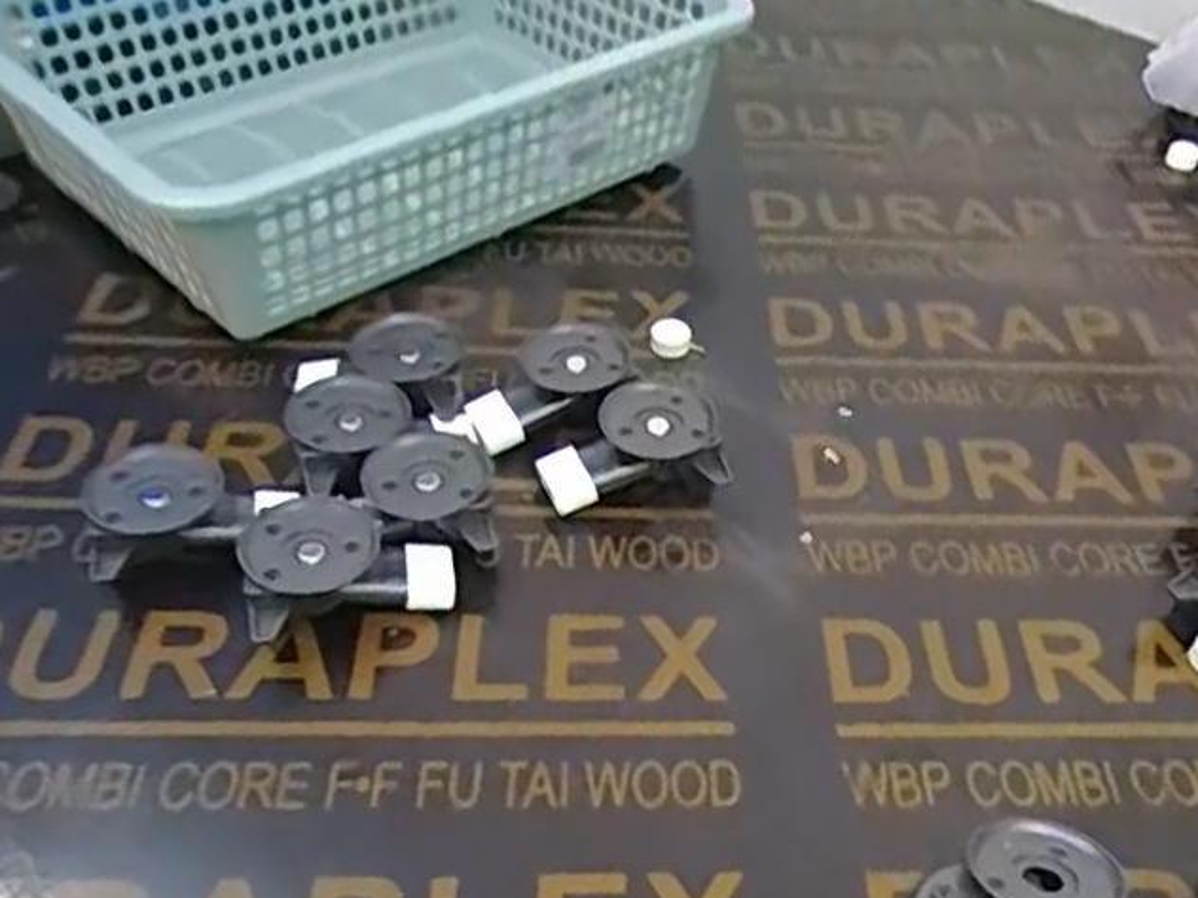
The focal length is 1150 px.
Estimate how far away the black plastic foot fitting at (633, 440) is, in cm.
43.4
